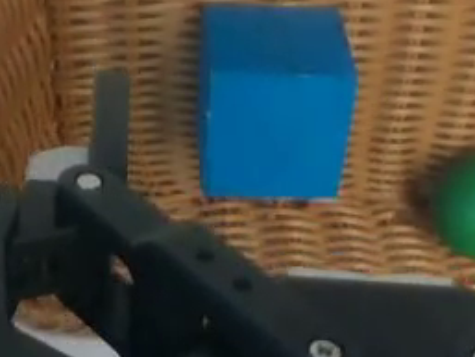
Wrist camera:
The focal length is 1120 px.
**Question:** From the viewpoint of someone looking out from the camera, is the green ball on their left or right?
**Answer:** Right.

**Question:** Numbering them 1 and 2 from the right in this photo, which gets number 1, the green ball or the blue cube at 278,61?
**Answer:** The green ball.

**Question:** If you read the image row by row starting at the top edge, which of the green ball or the blue cube at 278,61 comes up first?
**Answer:** The blue cube.

**Question:** A scan reads the image's pixels row by row starting from the top. Which does it reach first, the green ball or the blue cube at 278,61?
**Answer:** The blue cube.

